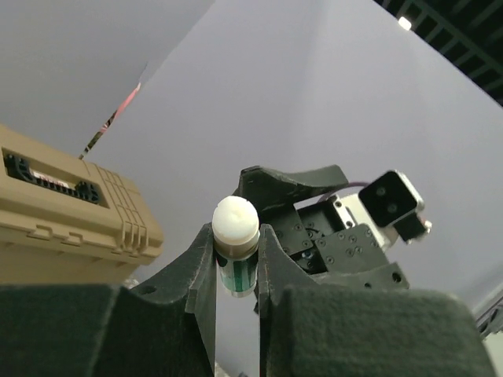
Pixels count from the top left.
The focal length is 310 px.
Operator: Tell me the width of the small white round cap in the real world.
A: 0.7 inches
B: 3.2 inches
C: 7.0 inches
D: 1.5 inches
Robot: A: 0.7 inches
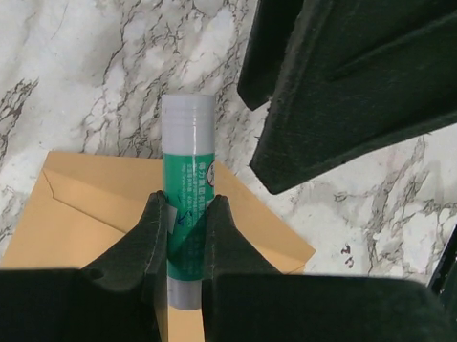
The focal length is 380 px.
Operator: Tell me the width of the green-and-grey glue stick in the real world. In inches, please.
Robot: 0.6 inches.
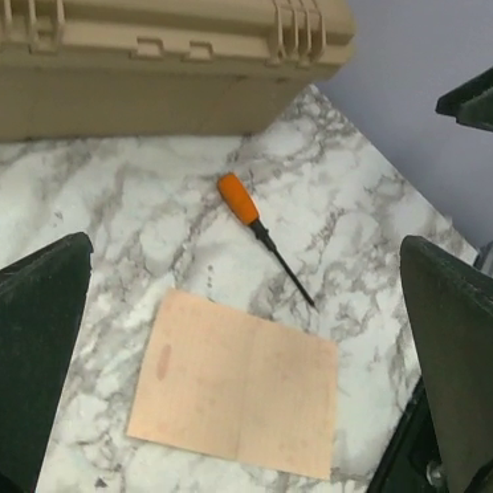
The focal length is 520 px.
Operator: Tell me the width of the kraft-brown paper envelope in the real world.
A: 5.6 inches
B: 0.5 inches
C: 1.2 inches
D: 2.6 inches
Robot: A: 5.6 inches
